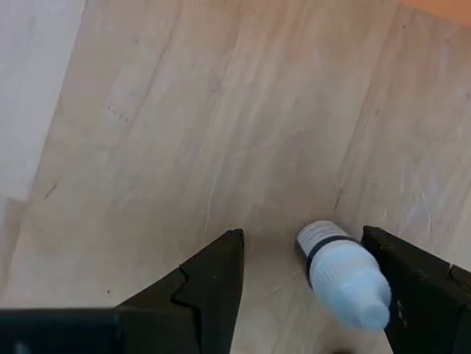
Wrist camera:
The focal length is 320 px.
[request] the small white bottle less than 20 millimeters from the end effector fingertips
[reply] no
